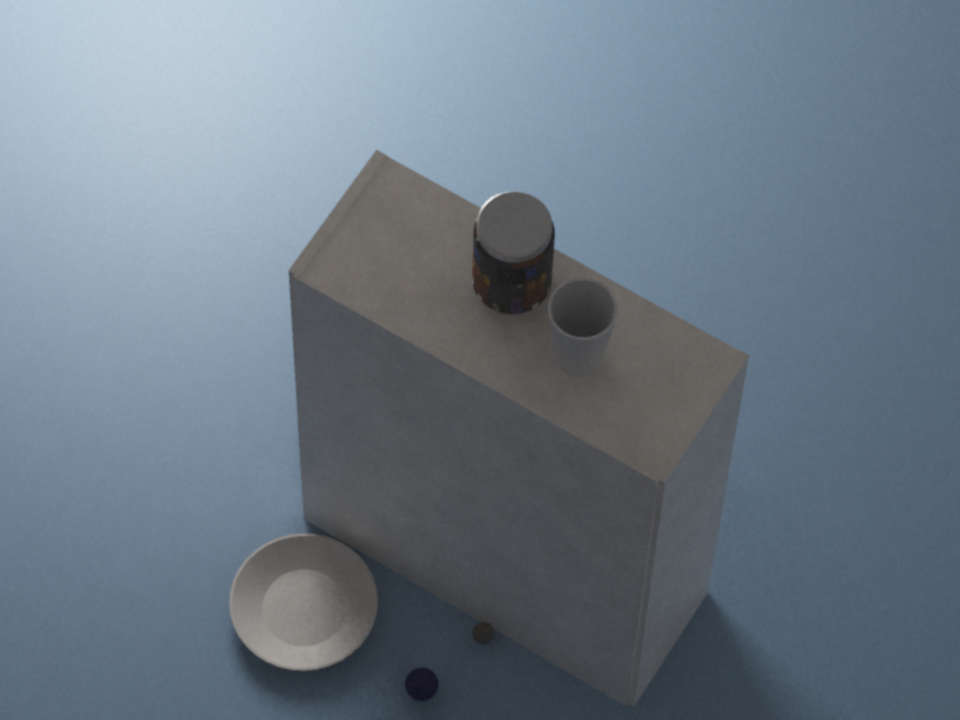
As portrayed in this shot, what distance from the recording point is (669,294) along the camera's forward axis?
15.944ft

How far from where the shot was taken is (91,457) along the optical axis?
4.749 meters

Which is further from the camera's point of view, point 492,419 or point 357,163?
point 357,163

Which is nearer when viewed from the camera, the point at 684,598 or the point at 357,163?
the point at 684,598

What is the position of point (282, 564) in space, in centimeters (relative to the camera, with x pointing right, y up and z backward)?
(-23.6, -24.5, -468.1)

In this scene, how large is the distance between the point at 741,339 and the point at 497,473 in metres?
0.662

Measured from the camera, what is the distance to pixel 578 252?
488.4 cm

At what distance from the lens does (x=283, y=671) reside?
4.629 meters

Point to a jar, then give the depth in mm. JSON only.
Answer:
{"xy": [513, 253], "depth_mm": 4014}

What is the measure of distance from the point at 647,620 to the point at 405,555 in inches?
14.51

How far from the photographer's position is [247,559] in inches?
183.72

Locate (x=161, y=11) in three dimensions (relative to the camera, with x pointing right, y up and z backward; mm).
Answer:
(-409, 448, -5030)

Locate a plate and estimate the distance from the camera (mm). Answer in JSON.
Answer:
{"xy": [303, 601], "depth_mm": 4665}

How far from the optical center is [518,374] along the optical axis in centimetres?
409.7

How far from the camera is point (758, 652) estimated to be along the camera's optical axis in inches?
183.05

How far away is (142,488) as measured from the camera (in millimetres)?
4732

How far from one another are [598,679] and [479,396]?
598mm

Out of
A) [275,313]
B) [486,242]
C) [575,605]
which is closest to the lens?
[486,242]
